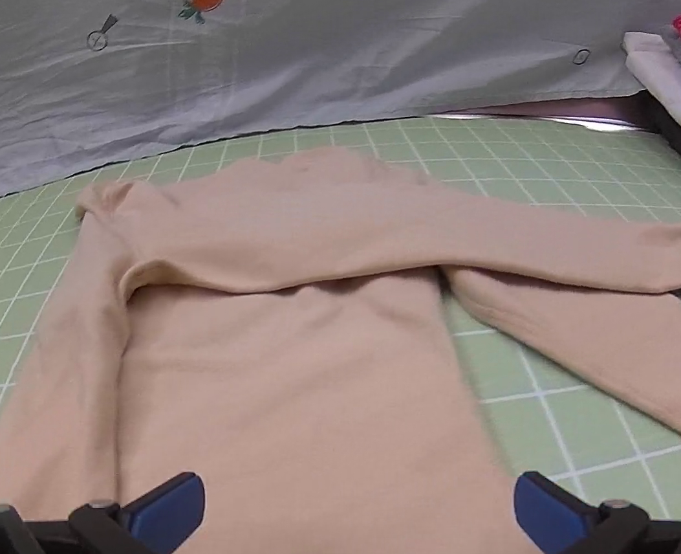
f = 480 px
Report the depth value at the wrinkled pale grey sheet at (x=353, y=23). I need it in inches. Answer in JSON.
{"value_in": 19.1}

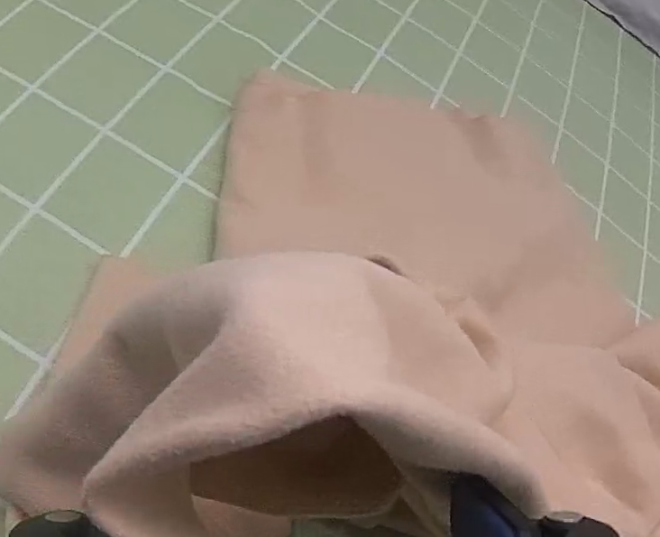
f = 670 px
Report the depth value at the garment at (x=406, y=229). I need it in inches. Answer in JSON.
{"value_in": 11.6}

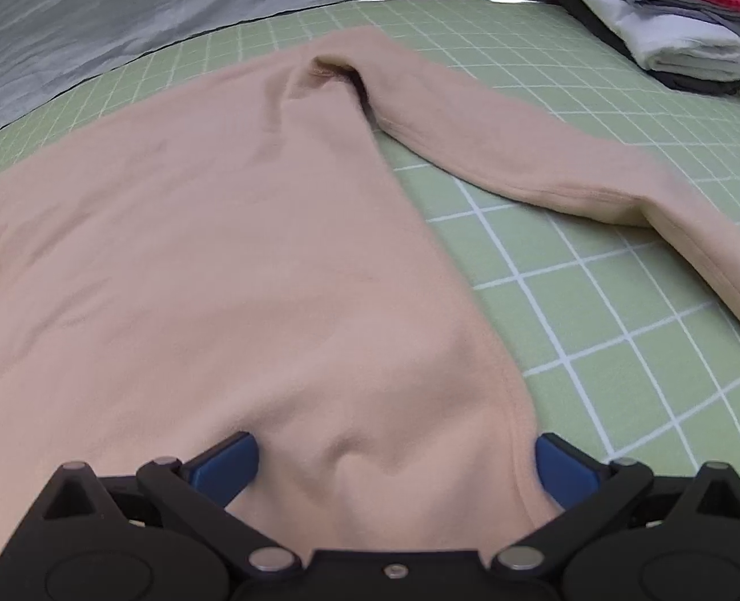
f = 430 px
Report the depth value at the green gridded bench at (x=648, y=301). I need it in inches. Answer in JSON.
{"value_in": 7.1}

